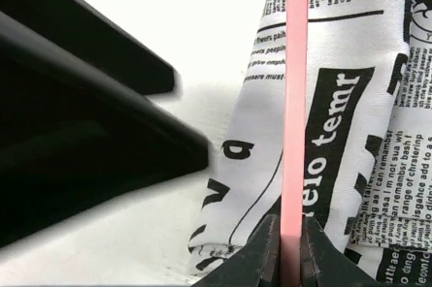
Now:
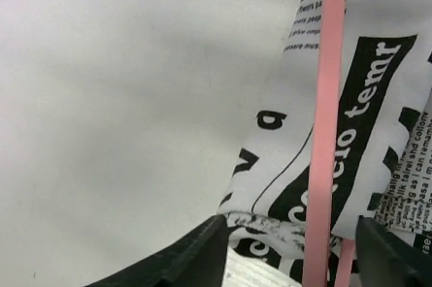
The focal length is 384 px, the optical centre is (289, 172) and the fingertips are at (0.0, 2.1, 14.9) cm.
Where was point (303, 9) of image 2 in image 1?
[260, 40]
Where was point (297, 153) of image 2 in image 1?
[269, 182]
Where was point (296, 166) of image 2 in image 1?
[269, 194]
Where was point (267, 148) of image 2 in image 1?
[237, 178]
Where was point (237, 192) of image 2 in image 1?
[211, 224]
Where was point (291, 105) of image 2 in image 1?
[258, 134]
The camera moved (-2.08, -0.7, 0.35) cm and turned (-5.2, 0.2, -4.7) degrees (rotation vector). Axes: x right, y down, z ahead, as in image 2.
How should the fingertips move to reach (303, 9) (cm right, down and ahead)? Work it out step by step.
Match in image 1: (260, 40)
Lens distortion: small
Corrected for the turn = (260, 40) rotated by (5.2, -0.2, 4.7) degrees = (270, -2)
Disparity in x = 270 − 303 = -33 px
Pixels from centre = 270 − 289 = -19 px
Depth = (focal length × move right − pixels from centre × move ahead) / disparity = (384 × (-2.08) − (-19) × 0.35) / (-33) = (-798.72 − (-6.65)) / (-33) = -792.07 / (-33) = 24.0 cm
Right of the camera = (x − centre x) × depth / focal length = (303 − 289) × 24.0 / 384 = 0.9 cm
Down from the camera = (y − centre y) × depth / focal length = (9 − 172) × 24.0 / 384 = -10.2 cm
From the fingertips = (right, down, depth) − fingertips = (0.9, -10.2, 24.0) − (0.0, 2.1, 14.9) = (0.9, -12.3, 9.1) cm
If I closed now, would that point be between the fingertips? no
